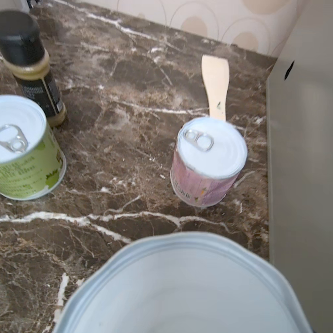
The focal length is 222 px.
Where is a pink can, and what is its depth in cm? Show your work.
Pixel: (208, 161)
Endpoints: (173, 153), (240, 172)
Apparent size = sqrt((240 - 173)^2 + (172 - 153)^2) = 70 px
Real size ≈ 6.9 cm
Distance from the camera = focal length * real size / apparent size = 222 * 6.9 / 70 = 21.9 cm
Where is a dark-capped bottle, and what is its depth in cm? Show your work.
Pixel: (29, 62)
Endpoints: (14, 77), (48, 56)
Apparent size = sqrt((48 - 14)^2 + (77 - 56)^2) = 40 px
Real size ≈ 3.8 cm
Distance from the camera = focal length * real size / apparent size = 222 * 3.8 / 40 = 21.1 cm
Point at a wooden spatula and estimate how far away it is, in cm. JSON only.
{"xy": [214, 86], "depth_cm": 36.9}
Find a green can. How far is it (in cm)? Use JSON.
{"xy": [6, 145], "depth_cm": 19.3}
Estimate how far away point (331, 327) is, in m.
0.151
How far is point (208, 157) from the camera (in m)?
0.225
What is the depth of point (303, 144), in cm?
23.7
